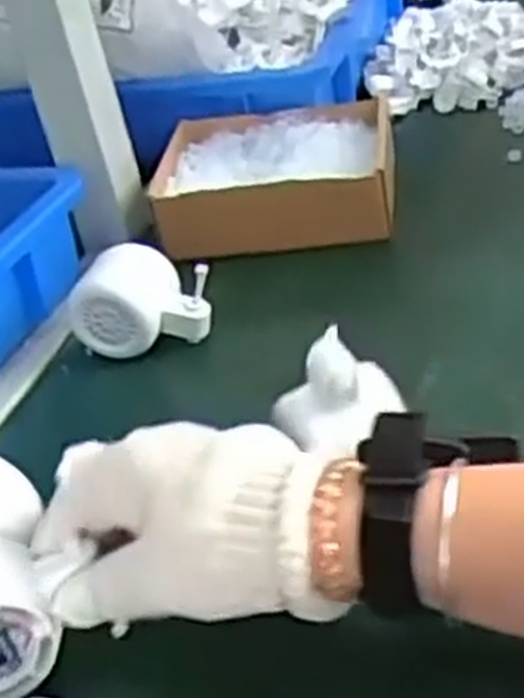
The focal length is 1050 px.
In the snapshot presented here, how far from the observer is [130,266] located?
667 millimetres

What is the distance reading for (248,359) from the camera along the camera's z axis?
2.271 feet

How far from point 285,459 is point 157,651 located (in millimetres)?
114

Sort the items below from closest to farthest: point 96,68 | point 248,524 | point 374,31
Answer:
point 248,524, point 96,68, point 374,31

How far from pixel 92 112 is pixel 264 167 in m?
0.136

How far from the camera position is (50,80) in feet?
2.489

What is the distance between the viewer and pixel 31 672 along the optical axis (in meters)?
0.461

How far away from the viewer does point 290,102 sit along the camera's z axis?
32.55 inches

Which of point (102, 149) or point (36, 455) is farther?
point (102, 149)

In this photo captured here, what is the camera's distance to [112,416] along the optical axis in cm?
68.2

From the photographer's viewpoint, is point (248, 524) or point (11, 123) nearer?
point (248, 524)

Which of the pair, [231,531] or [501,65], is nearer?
[231,531]

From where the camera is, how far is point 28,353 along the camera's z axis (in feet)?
2.340

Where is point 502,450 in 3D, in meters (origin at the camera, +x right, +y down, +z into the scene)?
(0.104, 0.044, 0.450)

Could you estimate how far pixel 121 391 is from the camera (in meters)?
0.681

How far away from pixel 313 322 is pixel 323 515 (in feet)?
1.027

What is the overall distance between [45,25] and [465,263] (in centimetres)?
33.6

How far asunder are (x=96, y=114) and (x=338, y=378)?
37.2 cm

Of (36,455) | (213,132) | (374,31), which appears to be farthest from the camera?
(374,31)

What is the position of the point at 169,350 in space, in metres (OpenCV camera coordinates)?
(-0.059, 0.001, 0.681)

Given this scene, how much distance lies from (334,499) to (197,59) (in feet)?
1.757

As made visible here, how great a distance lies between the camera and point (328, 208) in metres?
0.720

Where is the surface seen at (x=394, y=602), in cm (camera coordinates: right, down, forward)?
(5.7, 10.9, 45.3)
